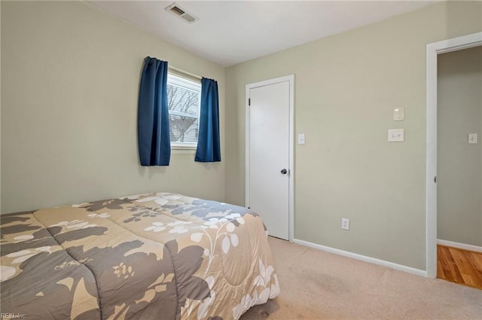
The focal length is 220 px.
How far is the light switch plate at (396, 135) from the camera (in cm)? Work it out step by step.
Opposite edges: (387, 135), (404, 135)
Real size ≈ 15.8 cm
Size in the image = 404 - 387 = 17 px
Distance from the camera = focal length * real size / size in the image = 220 * 15.8 / 17 = 204.5 cm
